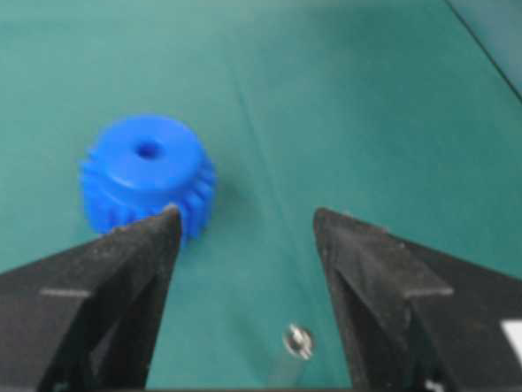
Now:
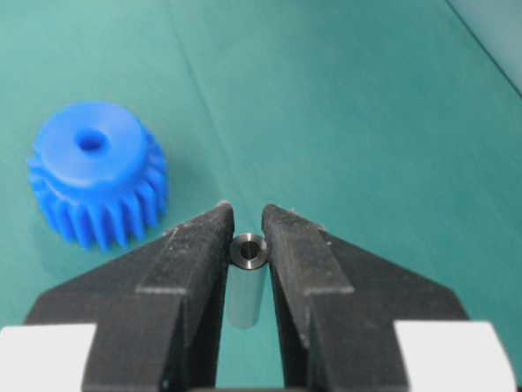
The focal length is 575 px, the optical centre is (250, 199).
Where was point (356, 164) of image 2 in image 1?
[399, 202]
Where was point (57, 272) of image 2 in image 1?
hidden
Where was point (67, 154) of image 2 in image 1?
[123, 157]
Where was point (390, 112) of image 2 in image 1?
[435, 157]
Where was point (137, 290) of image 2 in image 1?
on the gripper
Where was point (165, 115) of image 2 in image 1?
[214, 139]
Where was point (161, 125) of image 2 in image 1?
[210, 147]
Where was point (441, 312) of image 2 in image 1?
on the gripper
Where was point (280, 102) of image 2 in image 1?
[327, 137]
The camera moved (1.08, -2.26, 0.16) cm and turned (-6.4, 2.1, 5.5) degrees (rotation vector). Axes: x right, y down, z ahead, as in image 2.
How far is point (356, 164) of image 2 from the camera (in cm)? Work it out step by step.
In image 1: (399, 202)
Lens distortion: small
Corrected for the turn = (399, 202) rotated by (6.4, -2.1, -5.5) degrees = (374, 125)
Disparity in y = 125 - 164 = -39 px
Pixels from centre = 125 - 199 = -74 px
Depth = (focal length * move down - pixels from centre * move ahead) / disparity = (575 * (-2.26) - (-74) * 0.16) / (-39) = (-1299.5 - (-11.84)) / (-39) = -1287.66 / (-39) = 33.0 cm
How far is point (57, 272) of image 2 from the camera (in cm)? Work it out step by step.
In image 1: hidden, so can't triangulate
Depth by eye: about 27.3 cm
